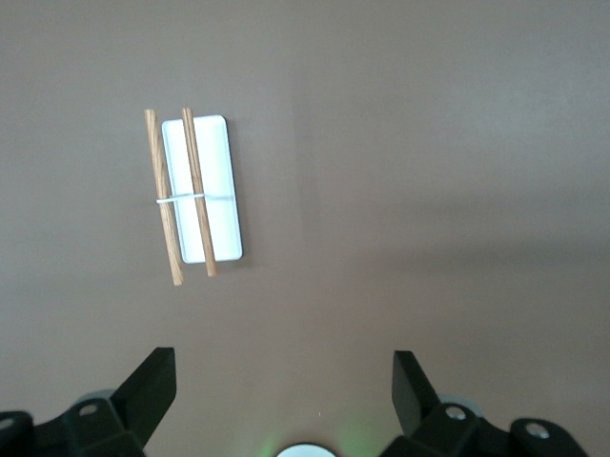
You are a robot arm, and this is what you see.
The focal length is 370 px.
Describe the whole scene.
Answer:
A smooth grey-brown surface fills most of the view, with soft shadows and faint reflections on it. A white rectangular piece with rounded corners and two wooden sticks is at the upper left. Black gripper parts show at the bottom corners, with a round white shape and a greenish glow between them.
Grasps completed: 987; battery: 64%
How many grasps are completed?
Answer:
987 grasps have been completed.
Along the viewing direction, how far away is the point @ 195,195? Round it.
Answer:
It's about 52cm away.
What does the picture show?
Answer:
A gripper's view of a plain grey-brown surface with a pale rectangular object and two wooden sticks on it.
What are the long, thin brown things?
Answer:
They look like two wooden sticks, joined by a thin white strip.
